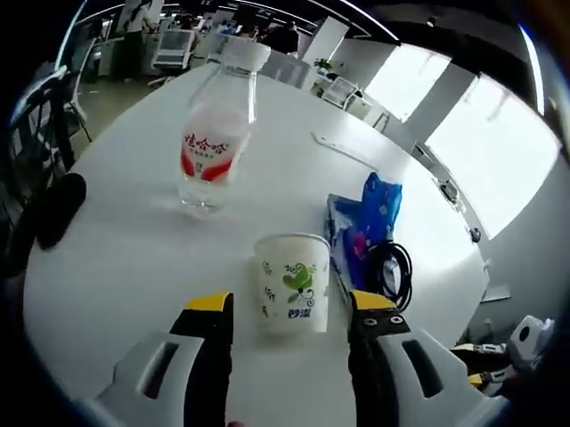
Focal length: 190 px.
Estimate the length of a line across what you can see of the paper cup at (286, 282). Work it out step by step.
Actual size ≈ 5.6 cm
Endpoints: (258, 282), (328, 282)
Size in pixels = 328 - 258 = 70 px
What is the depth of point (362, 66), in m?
3.57
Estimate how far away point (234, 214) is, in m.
0.21
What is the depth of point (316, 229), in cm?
25.7
